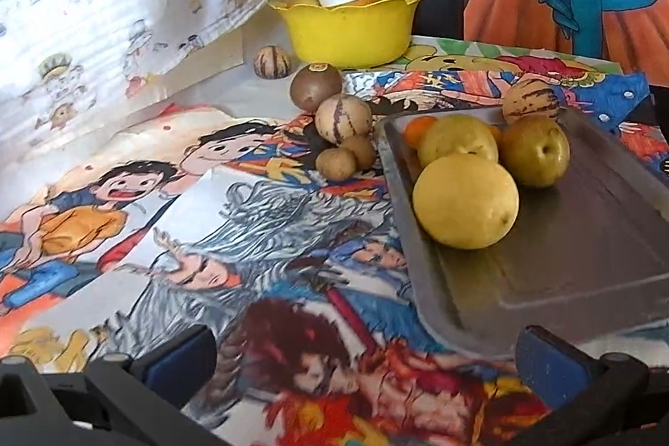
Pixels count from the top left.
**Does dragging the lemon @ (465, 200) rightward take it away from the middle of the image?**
Yes

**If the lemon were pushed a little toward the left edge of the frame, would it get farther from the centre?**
No

